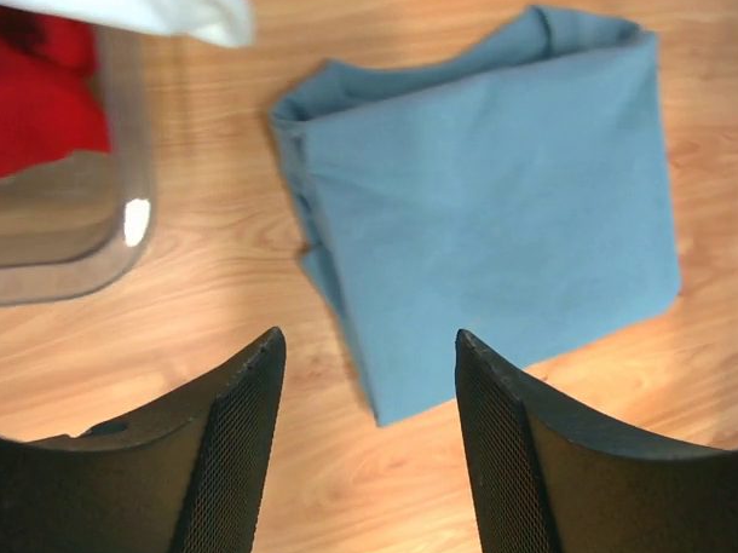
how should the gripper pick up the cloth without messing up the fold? Pinch all the layers together at a folded edge and lift slowly so it doesn't unfold.
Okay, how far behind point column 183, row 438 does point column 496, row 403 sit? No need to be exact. It's 3 cm deeper.
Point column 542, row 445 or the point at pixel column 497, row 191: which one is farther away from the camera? The point at pixel column 497, row 191 is the more distant one.
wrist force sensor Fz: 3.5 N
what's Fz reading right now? Fz is reading 3.5 N.
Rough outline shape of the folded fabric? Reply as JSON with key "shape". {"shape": "rectangle"}
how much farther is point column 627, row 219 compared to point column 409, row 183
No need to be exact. 5 cm.
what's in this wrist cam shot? A folded blue cloth lies on a wood-grain surface between two black gripper fingers, with part of a clear bin holding something red at the left and a bit of white at the top.
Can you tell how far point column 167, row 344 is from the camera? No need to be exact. About 31 cm.
